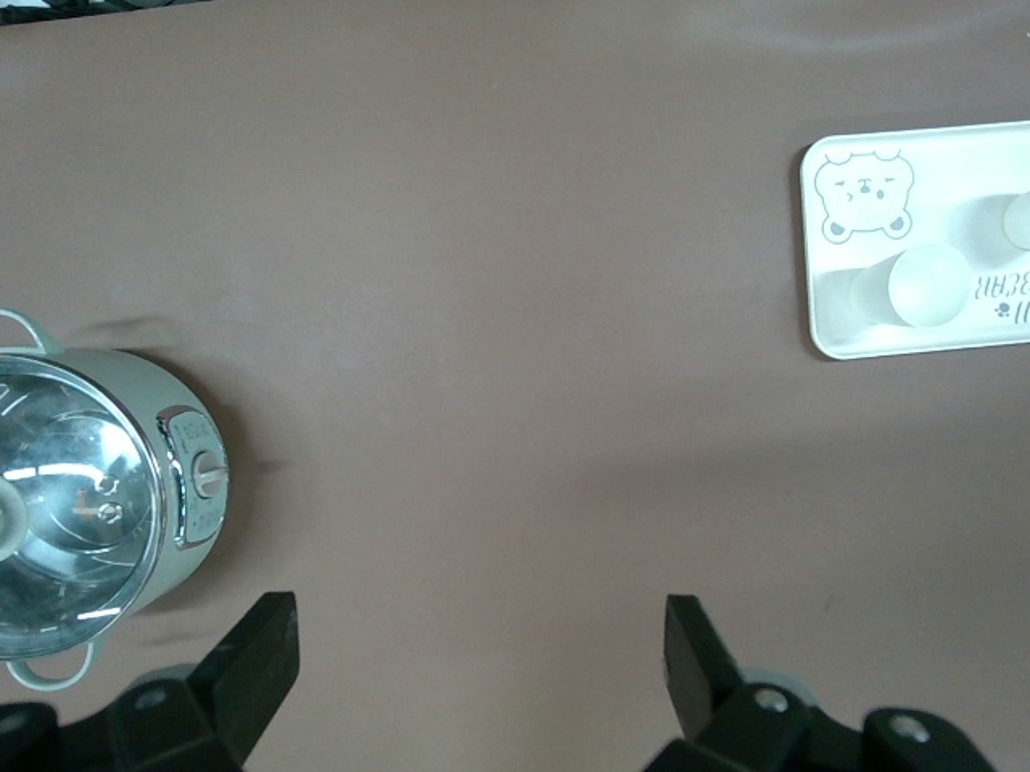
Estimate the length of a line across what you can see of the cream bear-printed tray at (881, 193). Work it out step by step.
True size ~ 22.2 cm
Edges: (912, 130), (929, 350)
Size in pixels = sqrt((929 - 912)**2 + (350 - 130)**2) = 221 px
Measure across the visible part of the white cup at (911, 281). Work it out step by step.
True size ~ 6.6 cm
Edges: (911, 250), (911, 325)
Size in pixels = 325 - 250 = 75 px
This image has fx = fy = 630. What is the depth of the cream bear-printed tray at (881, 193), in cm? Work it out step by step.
Depth = focal length * true size / size in pixels = 630 * 22.2 / 221 = 63.3 cm
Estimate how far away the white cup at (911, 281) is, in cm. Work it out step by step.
Depth = focal length * true size / size in pixels = 630 * 6.6 / 75 = 55.4 cm
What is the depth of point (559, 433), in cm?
63.0
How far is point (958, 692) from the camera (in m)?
0.661
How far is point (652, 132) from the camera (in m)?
0.615
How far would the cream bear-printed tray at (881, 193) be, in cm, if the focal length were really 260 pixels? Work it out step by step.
Depth = focal length * true size / size in pixels = 260 * 22.2 / 221 = 26.1 cm
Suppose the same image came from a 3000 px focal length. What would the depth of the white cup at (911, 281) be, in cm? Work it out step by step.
Depth = focal length * true size / size in pixels = 3000 * 6.6 / 75 = 264.0 cm
